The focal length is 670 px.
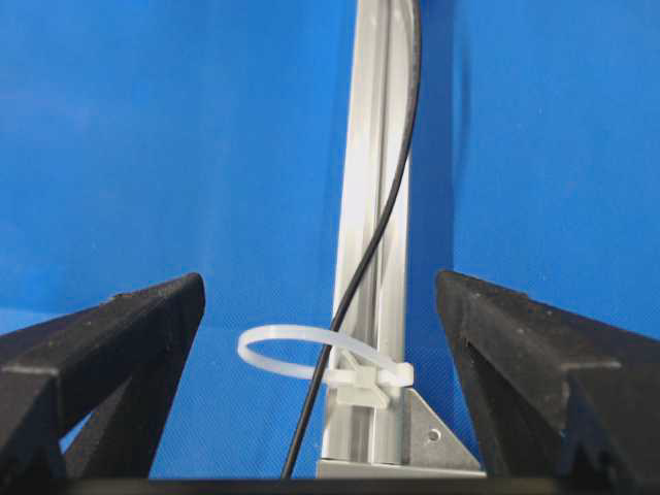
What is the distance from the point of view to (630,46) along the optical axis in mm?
351

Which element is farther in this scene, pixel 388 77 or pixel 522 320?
pixel 388 77

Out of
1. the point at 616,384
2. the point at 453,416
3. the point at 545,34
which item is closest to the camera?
the point at 616,384

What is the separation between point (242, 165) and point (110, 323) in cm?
23.3

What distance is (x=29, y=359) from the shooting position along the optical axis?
0.287 feet

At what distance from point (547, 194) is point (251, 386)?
16.3cm

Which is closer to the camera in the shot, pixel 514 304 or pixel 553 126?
pixel 514 304

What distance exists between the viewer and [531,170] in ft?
1.054

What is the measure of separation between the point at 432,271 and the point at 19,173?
0.689ft

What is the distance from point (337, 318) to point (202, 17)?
21.0 cm

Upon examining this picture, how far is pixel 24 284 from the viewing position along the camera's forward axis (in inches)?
12.15

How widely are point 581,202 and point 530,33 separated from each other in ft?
0.345

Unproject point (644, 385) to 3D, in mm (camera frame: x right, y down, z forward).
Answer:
(39, 16, 81)

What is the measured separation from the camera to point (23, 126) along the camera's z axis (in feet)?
1.143

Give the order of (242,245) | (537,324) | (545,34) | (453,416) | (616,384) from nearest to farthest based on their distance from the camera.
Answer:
(616,384), (537,324), (453,416), (242,245), (545,34)

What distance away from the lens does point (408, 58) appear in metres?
0.322

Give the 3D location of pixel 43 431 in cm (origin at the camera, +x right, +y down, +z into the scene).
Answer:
(-3.3, 2.1, 7.9)

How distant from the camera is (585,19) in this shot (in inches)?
14.20

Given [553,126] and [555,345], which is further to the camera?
[553,126]

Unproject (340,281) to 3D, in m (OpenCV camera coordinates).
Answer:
(0.006, 0.010, 0.273)

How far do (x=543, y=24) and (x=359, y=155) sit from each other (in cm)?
14.4

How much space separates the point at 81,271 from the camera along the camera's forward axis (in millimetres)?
310

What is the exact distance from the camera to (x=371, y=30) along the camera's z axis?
0.328m
